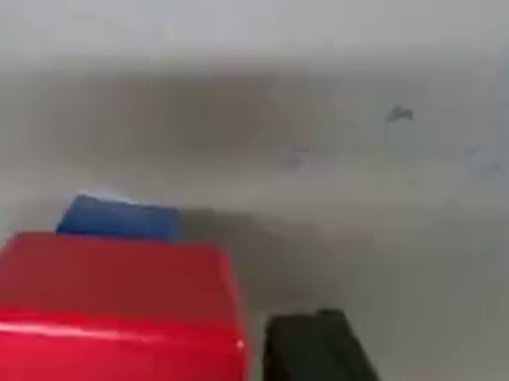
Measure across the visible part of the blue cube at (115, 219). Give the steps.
Real size: about 3.3 cm
Opposite edges: (64, 213), (179, 227)
Size in the image = sqrt((179 - 64)^2 + (227 - 213)^2) = 116 px
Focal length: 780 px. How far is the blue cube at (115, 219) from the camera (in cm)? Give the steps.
Depth = focal length * real size / size in the image = 780 * 3.3 / 116 = 22.2 cm
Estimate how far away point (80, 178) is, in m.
0.231
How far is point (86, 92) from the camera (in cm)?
22.9
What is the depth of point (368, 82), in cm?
22.6
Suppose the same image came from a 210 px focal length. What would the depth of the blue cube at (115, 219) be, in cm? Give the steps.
Depth = focal length * real size / size in the image = 210 * 3.3 / 116 = 6.0 cm
